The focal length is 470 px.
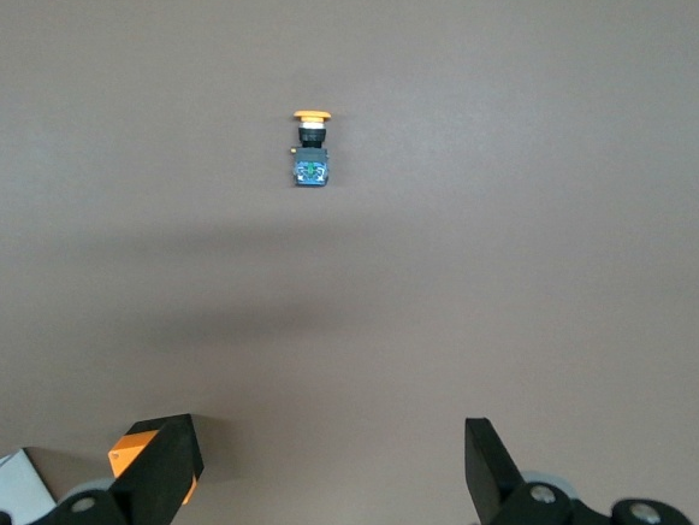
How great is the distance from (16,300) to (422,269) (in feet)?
1.56

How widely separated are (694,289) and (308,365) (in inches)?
18.50

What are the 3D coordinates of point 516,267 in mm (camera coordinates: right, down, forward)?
(195, 6, 538)

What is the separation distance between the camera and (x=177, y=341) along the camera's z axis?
55.4 cm

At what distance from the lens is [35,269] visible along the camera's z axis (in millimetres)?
539

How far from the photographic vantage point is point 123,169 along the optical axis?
20.45 inches

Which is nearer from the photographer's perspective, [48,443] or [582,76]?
[582,76]

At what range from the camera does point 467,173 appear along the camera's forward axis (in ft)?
1.71

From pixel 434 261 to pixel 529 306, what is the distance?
4.99 inches

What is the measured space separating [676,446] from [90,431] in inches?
28.83

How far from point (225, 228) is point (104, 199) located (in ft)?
0.46

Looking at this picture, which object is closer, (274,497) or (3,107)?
(3,107)

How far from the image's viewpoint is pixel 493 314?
0.55 m

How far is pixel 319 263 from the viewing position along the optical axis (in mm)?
538

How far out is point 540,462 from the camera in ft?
1.91

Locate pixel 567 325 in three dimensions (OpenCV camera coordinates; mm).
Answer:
(261, 76, 551)

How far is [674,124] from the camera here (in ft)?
1.67

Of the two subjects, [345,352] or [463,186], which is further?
[345,352]

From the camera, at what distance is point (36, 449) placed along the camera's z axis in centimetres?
57.9

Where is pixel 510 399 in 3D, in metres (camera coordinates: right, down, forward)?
(0.198, 0.168, 0.567)

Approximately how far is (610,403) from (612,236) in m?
0.21
